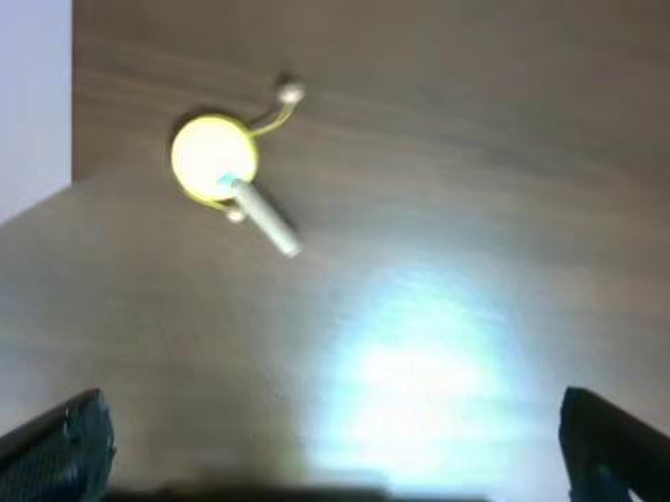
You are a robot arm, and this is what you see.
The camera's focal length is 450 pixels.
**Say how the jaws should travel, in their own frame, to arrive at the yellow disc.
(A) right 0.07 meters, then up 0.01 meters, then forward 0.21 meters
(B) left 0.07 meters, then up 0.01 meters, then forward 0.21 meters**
(B)

